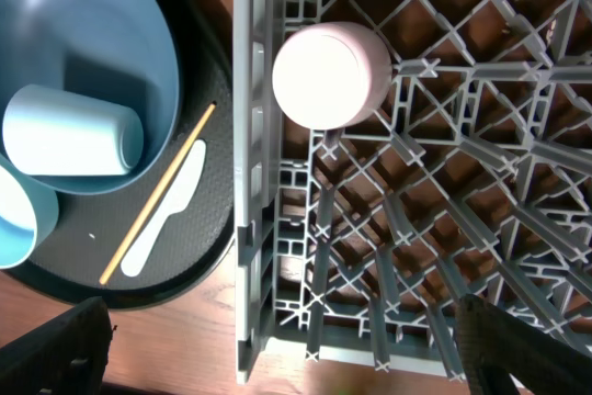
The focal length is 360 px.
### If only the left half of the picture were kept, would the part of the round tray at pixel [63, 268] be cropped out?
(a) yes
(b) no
(b) no

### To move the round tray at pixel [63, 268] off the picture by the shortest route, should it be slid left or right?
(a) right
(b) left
(b) left

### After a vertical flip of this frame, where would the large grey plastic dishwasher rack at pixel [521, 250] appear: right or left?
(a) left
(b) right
(b) right

